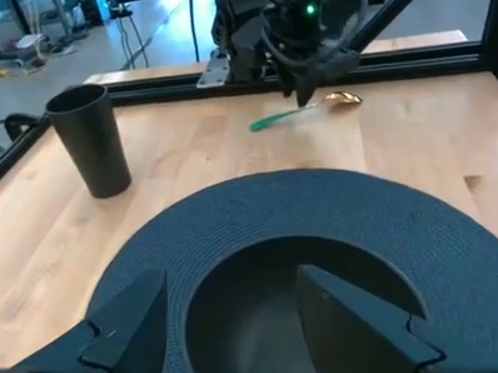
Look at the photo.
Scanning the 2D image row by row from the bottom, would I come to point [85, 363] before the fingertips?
Yes
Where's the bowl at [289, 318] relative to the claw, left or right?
Right
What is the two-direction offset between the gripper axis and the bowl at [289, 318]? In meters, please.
Right: 0.066m, then down: 0.133m
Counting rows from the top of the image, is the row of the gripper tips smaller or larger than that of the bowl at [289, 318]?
Smaller
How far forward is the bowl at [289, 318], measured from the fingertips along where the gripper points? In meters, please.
Roughly 0.172m
